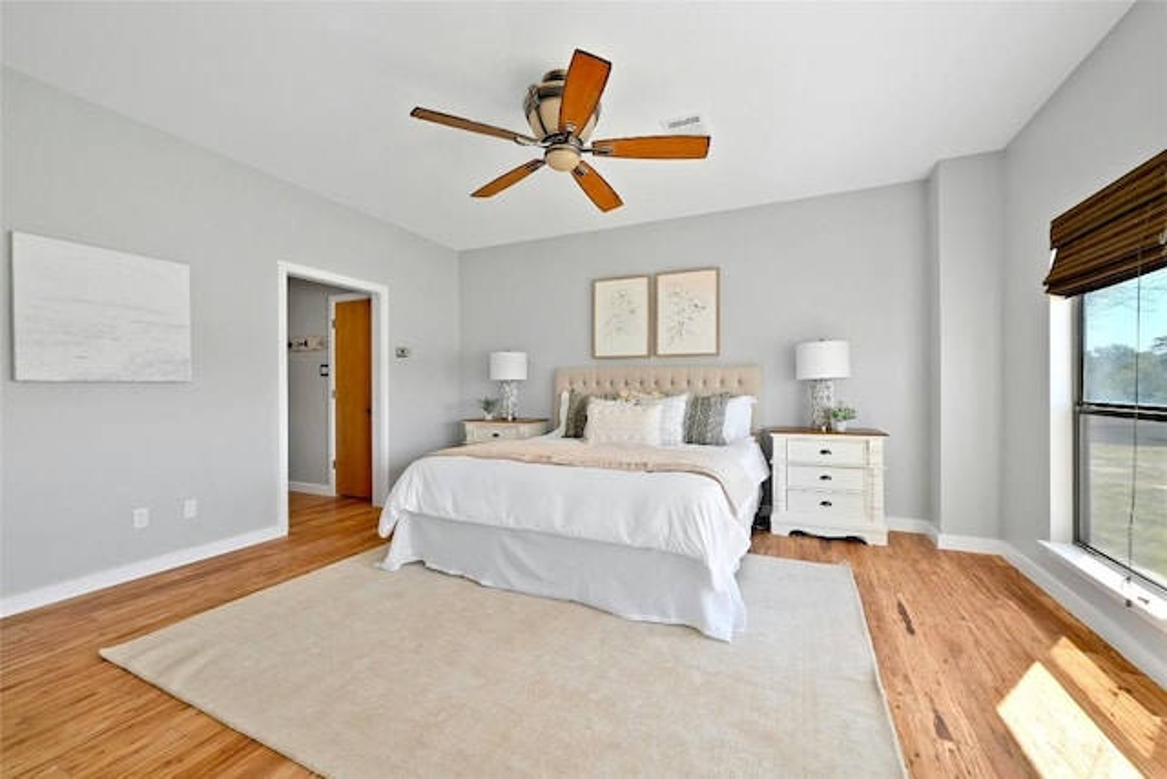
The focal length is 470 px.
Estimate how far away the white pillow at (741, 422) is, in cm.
381.6
